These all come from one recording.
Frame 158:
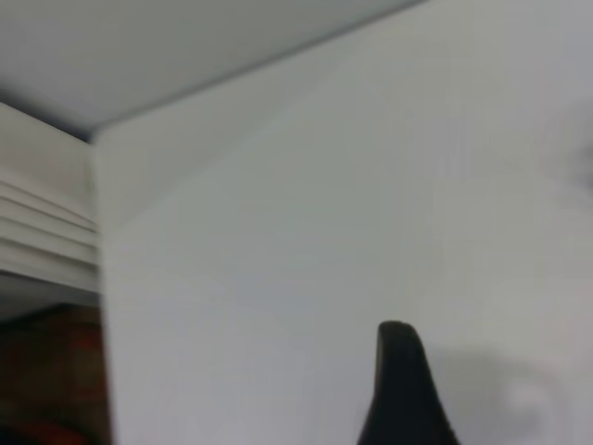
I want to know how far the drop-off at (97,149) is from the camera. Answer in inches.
~31 inches
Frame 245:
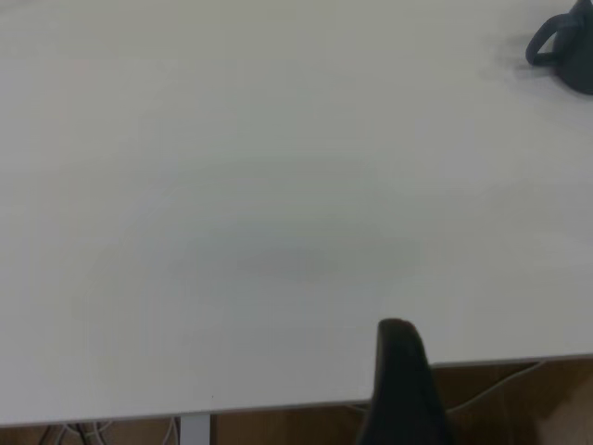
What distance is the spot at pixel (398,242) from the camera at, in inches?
~20 inches
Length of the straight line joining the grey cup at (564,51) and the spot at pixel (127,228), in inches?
~18 inches
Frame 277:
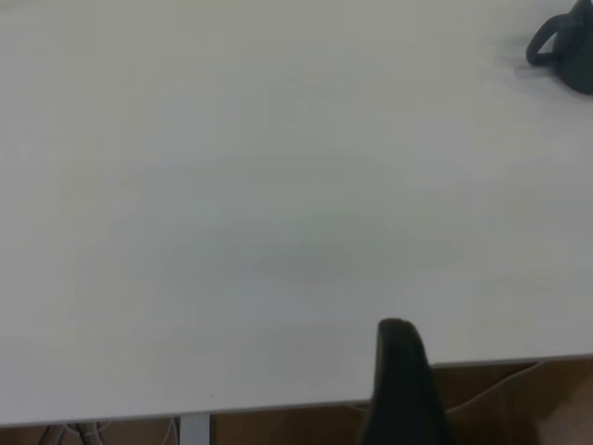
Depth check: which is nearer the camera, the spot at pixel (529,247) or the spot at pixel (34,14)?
the spot at pixel (529,247)
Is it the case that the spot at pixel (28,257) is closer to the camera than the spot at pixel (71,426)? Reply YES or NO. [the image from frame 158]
YES
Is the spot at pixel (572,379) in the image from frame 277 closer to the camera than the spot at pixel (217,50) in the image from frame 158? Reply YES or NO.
NO
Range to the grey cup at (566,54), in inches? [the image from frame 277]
~22 inches
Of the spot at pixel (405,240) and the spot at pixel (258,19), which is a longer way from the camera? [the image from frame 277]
the spot at pixel (258,19)
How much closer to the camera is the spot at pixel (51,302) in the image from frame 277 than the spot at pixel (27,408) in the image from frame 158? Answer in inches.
50 inches
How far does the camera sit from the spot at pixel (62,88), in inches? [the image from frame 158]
~29 inches
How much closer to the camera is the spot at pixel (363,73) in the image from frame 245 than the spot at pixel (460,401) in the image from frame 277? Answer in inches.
28 inches
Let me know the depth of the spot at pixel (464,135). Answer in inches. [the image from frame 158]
~25 inches
